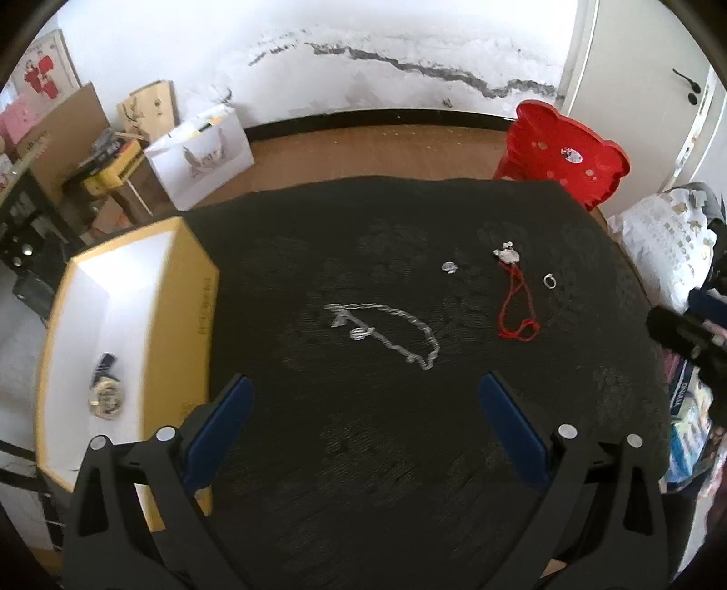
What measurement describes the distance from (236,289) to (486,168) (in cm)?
131.7

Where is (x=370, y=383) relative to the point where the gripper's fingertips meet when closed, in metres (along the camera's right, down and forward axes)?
(0.007, 0.053, 0.137)

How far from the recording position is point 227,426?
0.274 feet

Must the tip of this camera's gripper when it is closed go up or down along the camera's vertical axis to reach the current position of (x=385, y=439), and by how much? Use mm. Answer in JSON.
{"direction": "down", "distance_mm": 102}

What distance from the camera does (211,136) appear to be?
35.29 inches

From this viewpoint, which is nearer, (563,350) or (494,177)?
(563,350)

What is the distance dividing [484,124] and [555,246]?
144.9 cm

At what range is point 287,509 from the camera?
0.666 ft

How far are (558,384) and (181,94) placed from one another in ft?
5.98

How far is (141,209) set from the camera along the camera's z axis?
1.01 m

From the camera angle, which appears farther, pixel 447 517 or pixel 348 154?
pixel 348 154

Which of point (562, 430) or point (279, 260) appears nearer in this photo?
point (562, 430)

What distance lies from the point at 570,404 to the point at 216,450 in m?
0.34

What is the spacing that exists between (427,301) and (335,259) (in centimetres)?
12.3

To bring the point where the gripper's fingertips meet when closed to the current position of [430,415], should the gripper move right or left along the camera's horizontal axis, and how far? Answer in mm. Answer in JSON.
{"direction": "right", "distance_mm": 66}

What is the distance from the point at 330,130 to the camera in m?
1.35

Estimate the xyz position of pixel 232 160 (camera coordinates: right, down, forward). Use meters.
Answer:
(-0.614, -0.631, 1.089)

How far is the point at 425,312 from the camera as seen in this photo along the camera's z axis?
0.999 feet

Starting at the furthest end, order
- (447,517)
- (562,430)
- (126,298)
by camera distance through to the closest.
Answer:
(126,298) → (447,517) → (562,430)

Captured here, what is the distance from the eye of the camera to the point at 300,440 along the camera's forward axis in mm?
240

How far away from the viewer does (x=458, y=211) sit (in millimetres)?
383

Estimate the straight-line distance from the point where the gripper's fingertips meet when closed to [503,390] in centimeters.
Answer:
6.6

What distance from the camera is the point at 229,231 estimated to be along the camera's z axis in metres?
0.38

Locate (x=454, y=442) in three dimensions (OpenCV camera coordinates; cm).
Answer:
(8.8, 14.3, 23.4)

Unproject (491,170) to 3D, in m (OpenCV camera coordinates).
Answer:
(0.633, -0.621, 1.181)

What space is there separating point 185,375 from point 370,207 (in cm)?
32.1

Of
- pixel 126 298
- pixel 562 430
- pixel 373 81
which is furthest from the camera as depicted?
pixel 373 81
